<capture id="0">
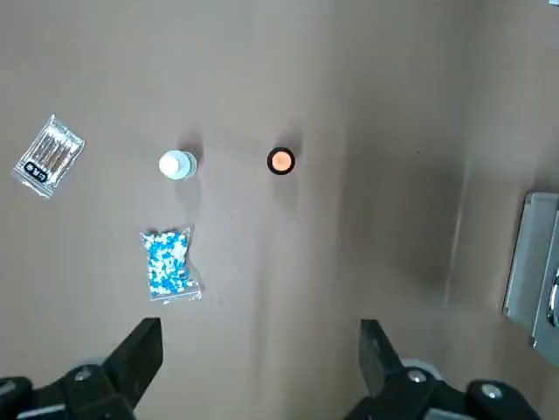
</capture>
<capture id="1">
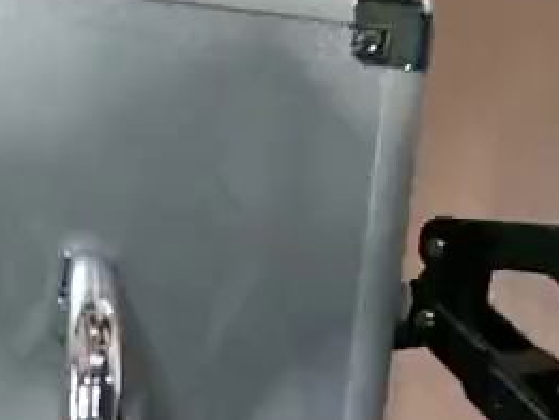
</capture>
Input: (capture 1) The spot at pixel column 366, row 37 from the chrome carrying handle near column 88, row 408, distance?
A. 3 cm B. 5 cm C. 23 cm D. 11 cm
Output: D.
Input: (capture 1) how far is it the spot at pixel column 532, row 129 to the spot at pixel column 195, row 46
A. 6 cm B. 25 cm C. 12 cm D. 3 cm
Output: B.
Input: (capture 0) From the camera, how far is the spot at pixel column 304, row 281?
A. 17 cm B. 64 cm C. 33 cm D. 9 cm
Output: B.
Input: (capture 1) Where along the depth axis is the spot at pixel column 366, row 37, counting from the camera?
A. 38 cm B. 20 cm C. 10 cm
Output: B.
